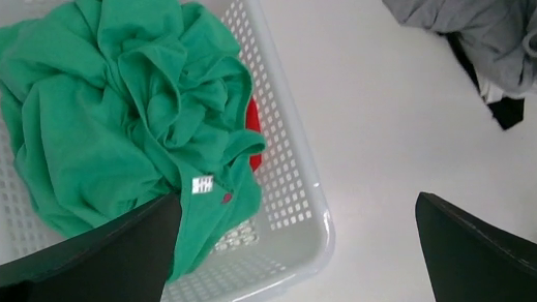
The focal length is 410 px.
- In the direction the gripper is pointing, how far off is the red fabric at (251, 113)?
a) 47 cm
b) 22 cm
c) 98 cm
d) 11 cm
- b
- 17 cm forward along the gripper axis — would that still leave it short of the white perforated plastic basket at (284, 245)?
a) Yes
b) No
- b
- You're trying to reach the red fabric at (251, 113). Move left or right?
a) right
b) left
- b
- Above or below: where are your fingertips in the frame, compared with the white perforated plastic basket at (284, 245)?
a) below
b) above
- b
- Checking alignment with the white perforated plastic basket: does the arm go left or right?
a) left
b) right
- a
